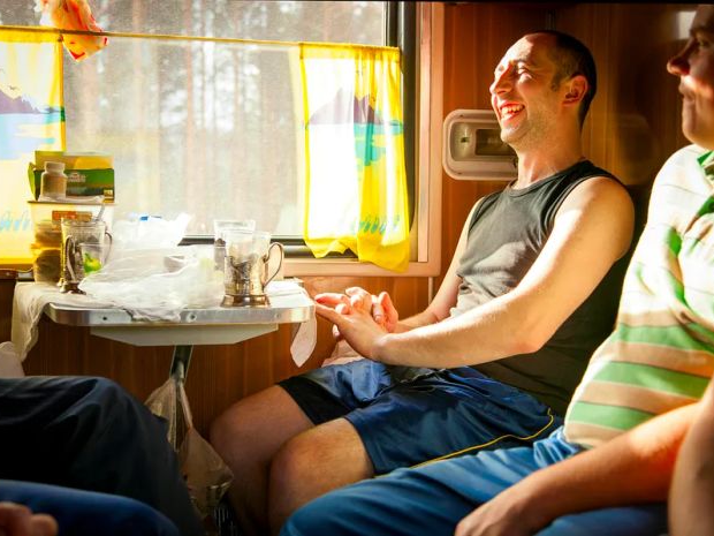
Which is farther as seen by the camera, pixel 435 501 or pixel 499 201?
pixel 499 201

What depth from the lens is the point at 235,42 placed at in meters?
2.40

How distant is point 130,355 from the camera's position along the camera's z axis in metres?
2.41

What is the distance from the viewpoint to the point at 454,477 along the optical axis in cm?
123

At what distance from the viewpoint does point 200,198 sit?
2.42 m

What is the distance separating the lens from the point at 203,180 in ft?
7.94

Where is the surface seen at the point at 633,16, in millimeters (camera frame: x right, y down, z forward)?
(471, -427, 1445)

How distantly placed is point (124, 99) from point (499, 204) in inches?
41.8

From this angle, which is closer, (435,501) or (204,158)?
(435,501)

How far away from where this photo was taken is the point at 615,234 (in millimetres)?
1666

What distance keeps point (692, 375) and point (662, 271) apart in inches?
6.7

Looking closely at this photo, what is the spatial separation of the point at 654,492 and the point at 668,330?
8.0 inches

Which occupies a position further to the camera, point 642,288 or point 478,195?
point 478,195

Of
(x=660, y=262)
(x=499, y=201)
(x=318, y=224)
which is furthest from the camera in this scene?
(x=318, y=224)

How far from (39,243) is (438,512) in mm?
1378

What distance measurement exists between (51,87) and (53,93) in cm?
2

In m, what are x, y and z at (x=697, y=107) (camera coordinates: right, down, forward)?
(0.42, -0.20, 1.04)

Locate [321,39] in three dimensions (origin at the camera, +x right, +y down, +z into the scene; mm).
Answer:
(-102, -662, 2482)

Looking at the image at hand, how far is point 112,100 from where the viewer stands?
7.67ft

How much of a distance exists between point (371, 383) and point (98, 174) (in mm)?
869

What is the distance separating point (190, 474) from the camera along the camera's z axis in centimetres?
194

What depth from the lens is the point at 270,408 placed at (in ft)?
6.74

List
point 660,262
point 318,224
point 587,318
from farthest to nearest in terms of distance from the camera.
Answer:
1. point 318,224
2. point 587,318
3. point 660,262
